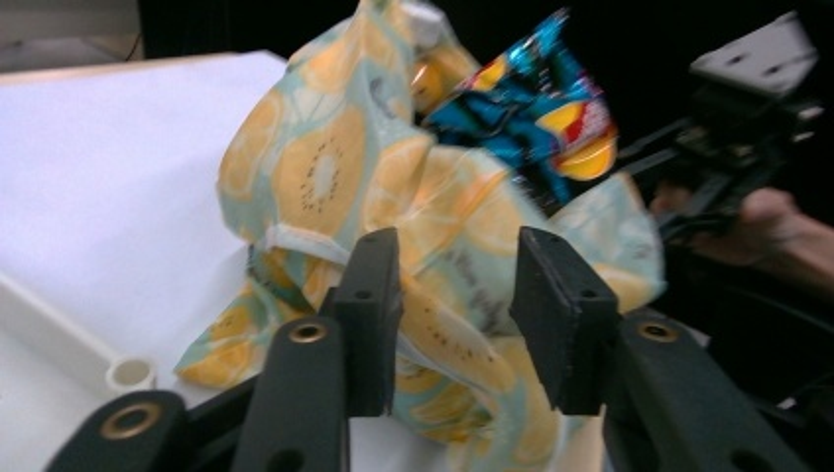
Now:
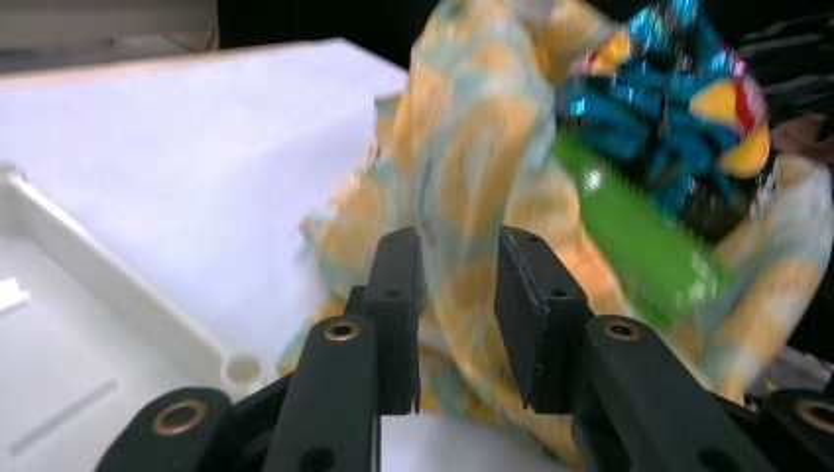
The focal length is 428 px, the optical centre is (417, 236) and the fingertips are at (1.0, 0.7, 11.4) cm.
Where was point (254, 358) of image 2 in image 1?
[145, 362]
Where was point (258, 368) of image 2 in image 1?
[147, 372]
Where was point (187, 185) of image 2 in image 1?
[89, 199]
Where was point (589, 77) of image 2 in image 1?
[466, 92]
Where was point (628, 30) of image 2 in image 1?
[507, 57]
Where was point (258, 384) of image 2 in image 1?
[146, 387]
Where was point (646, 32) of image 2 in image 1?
[519, 60]
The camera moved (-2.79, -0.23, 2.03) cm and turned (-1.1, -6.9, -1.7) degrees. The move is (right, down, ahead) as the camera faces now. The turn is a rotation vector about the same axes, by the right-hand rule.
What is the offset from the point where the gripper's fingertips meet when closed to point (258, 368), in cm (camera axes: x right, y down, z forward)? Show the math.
Same point in image 1: (147, 372)
Lens distortion: small
Corrected for the turn = (147, 372) rotated by (1.1, 6.9, 1.7) degrees = (212, 348)
Parallax in x = 212 - 258 = -46 px
Pixels from centre = 212 - 417 = -205 px
Depth = (focal length * move right - pixels from centre * move ahead) / parallax = (428 * (-2.79) - (-205) * 2.03) / (-46) = (-1194.12 - (-416.15)) / (-46) = -777.97 / (-46) = 16.9 cm
Right of the camera = (x - centre x) * depth / focal length = (258 - 417) * 16.9 / 428 = -6.3 cm
Down from the camera = (y - centre y) * depth / focal length = (368 - 236) * 16.9 / 428 = 5.2 cm
Offset = (right, down, depth) - fingertips = (-6.3, 5.2, 16.9) - (1.0, 0.7, 11.4) = (-7.3, 4.5, 5.5) cm
Is that point where the fingertips would close? no
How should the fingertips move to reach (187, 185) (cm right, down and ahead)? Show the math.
Same point in image 1: (89, 199)
Lens distortion: small, but the shift is too small to rely on once the turn is undone
Depth by eye: about 28.4 cm
Right of the camera = (x - centre x) * depth / focal length = (187 - 417) * 28.4 / 428 = -15.3 cm
Down from the camera = (y - centre y) * depth / focal length = (185 - 236) * 28.4 / 428 = -3.4 cm
Offset = (right, down, depth) - fingertips = (-15.3, -3.4, 28.4) - (1.0, 0.7, 11.4) = (-16.3, -4.1, 17.0) cm
Is that point where the fingertips would close? no
